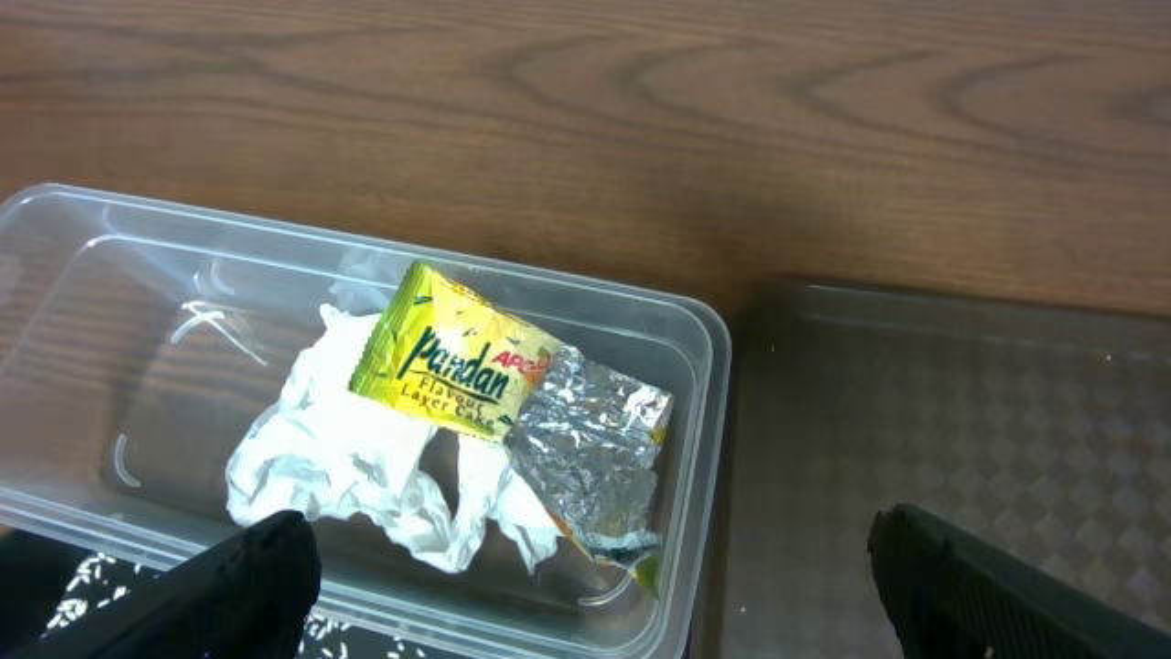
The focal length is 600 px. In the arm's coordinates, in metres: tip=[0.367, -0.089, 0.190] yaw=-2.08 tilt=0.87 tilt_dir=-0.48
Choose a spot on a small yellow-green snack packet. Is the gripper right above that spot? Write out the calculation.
Small yellow-green snack packet: pixel (452, 365)
Spot straight below the gripper: (601, 574)
Error right in the image ≈ -0.059 m
Error up in the image ≈ 0.076 m
Image right, in the arm's axes = (cos(yaw), sin(yaw)) = (cos(-2.08), sin(-2.08)) = (-0.487, -0.873)
Image up, in the arm's axes = (-sin(yaw), cos(yaw)) = (0.873, -0.487)
Move = error right × image right + error up × image up = -0.059 × (-0.487, -0.873) + 0.076 × (0.873, -0.487) = (0.095, 0.014) m
Target = tip + move = (0.367, -0.089) + (0.095, 0.014) = (0.462, -0.075) m
Distance to move = √(0.095² + 0.014²) = 0.096 m
Lined up (within 0.02 m)? 0.096 ≥ 0.02, so no
